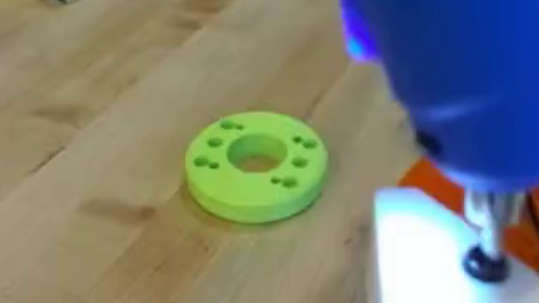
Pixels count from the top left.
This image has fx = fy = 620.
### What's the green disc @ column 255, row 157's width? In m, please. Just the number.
0.085

